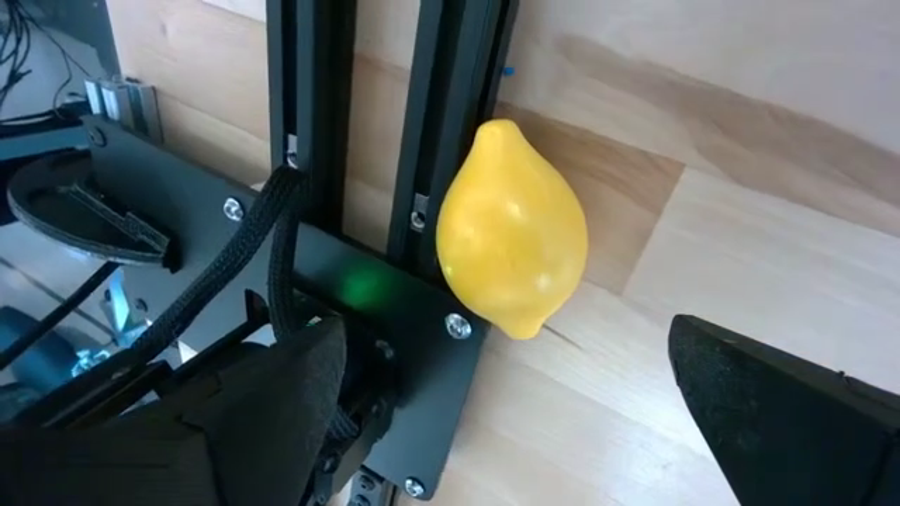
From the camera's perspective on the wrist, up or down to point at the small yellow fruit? up
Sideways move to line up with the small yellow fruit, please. right by 0.5 centimetres
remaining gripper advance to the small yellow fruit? ~2.4 centimetres
